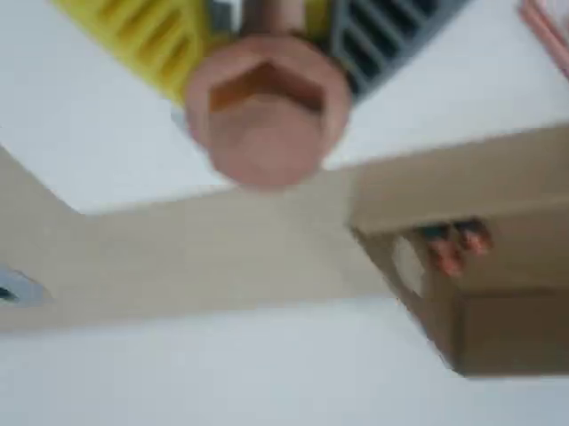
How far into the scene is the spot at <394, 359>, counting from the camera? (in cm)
It's about 40.0 centimeters away.

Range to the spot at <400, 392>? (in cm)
Approximately 39.7 centimeters.

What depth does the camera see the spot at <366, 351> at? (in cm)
Its depth is about 40.4 centimeters.

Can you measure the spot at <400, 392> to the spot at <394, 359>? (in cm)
The distance is about 3.2 centimeters.

